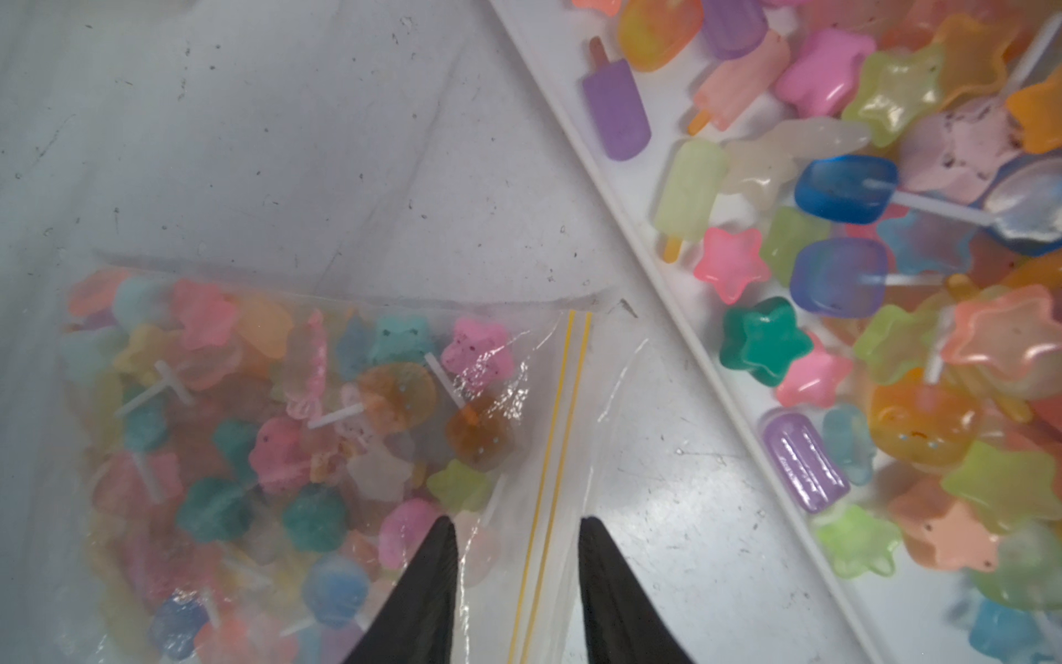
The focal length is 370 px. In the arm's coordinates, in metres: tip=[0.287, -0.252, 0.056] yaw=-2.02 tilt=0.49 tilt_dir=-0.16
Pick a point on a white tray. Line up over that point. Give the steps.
White tray: pixel (894, 610)
Where the gripper would land: (539, 483)
Error right in the image ~ 0.111 m
Error up in the image ~ -0.032 m
Image right, in the arm's axes = (cos(yaw), sin(yaw)) = (cos(-2.02), sin(-2.02)) = (-0.434, -0.901)
Image up, in the arm's axes = (-sin(yaw), cos(yaw)) = (0.901, -0.434)
Move = error right * image right + error up * image up = 0.111 * (-0.434, -0.901) + (-0.032) * (0.901, -0.434) = (-0.077, -0.086) m
Goal = tip + move = (0.287, -0.252) + (-0.077, -0.086) = (0.210, -0.338) m
Distance to move = sqrt((-0.077)**2 + (-0.086)**2) = 0.115 m
Lined up already (within 0.02 m)? 0.115 >= 0.02, so no
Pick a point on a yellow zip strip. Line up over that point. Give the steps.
Yellow zip strip: pixel (569, 312)
Where the gripper would land: (539, 483)
Error right in the image ~ 0.010 m
Error up in the image ~ 0.055 m
Image right, in the arm's axes = (cos(yaw), sin(yaw)) = (cos(-2.02), sin(-2.02)) = (-0.434, -0.901)
Image up, in the arm's axes = (-sin(yaw), cos(yaw)) = (0.901, -0.434)
Move = error right * image right + error up * image up = 0.010 * (-0.434, -0.901) + 0.055 * (0.901, -0.434) = (0.045, -0.033) m
Goal = tip + move = (0.287, -0.252) + (0.045, -0.033) = (0.332, -0.285) m
Distance to move = sqrt(0.045**2 + (-0.033)**2) = 0.056 m
Lined up already (within 0.02 m)? 0.056 >= 0.02, so no
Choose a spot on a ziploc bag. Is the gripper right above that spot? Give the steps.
Ziploc bag: pixel (267, 436)
Where the gripper would land: (539, 483)
Error right in the image ~ -0.091 m
Error up in the image ~ 0.015 m
Image right, in the arm's axes = (cos(yaw), sin(yaw)) = (cos(-2.02), sin(-2.02)) = (-0.434, -0.901)
Image up, in the arm's axes = (-sin(yaw), cos(yaw)) = (0.901, -0.434)
Move = error right * image right + error up * image up = -0.091 * (-0.434, -0.901) + 0.015 * (0.901, -0.434) = (0.053, 0.075) m
Goal = tip + move = (0.287, -0.252) + (0.053, 0.075) = (0.340, -0.177) m
Distance to move = sqrt(0.053**2 + 0.075**2) = 0.092 m
Lined up (within 0.02 m)? 0.092 >= 0.02, so no
